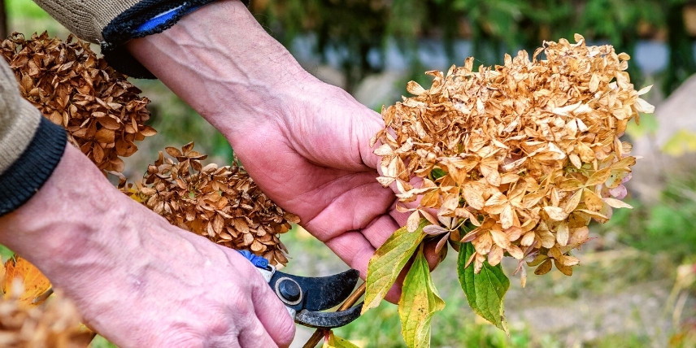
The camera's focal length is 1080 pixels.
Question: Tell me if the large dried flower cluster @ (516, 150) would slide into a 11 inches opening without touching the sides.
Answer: yes

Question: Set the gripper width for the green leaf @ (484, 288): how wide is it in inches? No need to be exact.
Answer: approx. 1 inch

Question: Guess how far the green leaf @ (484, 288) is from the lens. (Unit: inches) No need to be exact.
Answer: approx. 28 inches

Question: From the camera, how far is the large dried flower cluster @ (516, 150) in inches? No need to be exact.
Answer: approx. 26 inches

